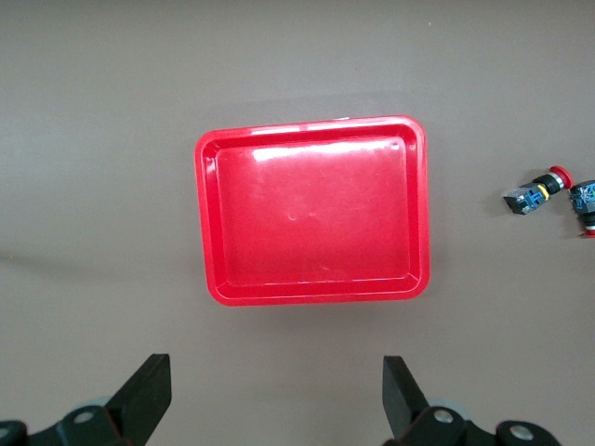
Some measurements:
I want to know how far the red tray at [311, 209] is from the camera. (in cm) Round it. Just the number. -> 55
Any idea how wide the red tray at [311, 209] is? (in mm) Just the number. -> 332
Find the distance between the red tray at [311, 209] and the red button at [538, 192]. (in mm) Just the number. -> 314
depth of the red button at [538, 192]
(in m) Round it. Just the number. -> 0.49
